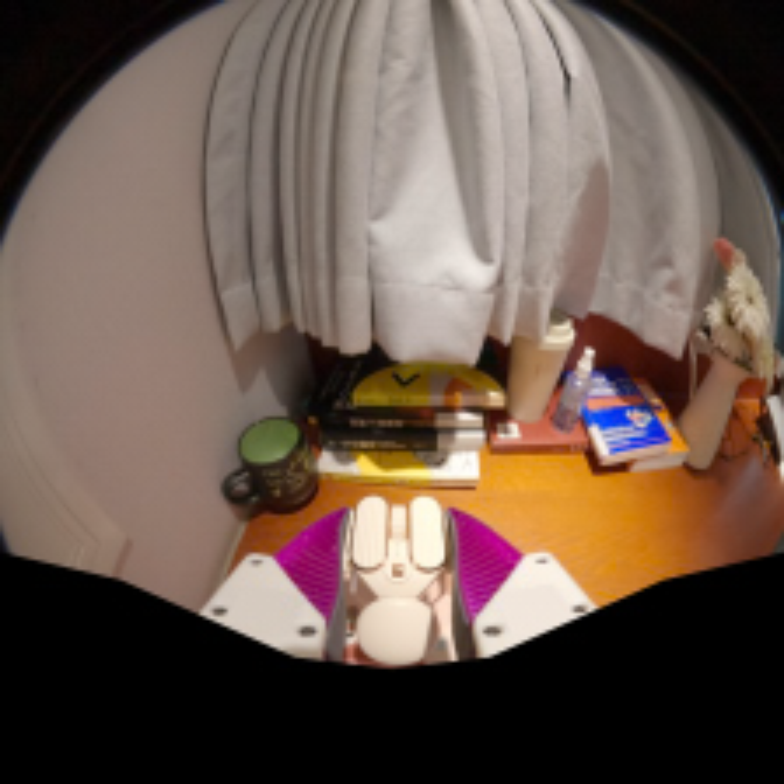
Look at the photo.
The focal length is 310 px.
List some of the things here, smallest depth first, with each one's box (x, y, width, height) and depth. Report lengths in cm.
- black mug: [220, 416, 98, 95], 31.2 cm
- book: [581, 368, 91, 98], 36.9 cm
- beige tumbler: [508, 312, 66, 112], 37.3 cm
- clear spray bottle: [553, 346, 42, 84], 38.7 cm
- book: [318, 448, 162, 38], 39.7 cm
- book: [318, 427, 168, 25], 40.4 cm
- book: [354, 364, 150, 46], 41.1 cm
- book: [486, 385, 102, 70], 42.5 cm
- book: [308, 346, 175, 84], 42.6 cm

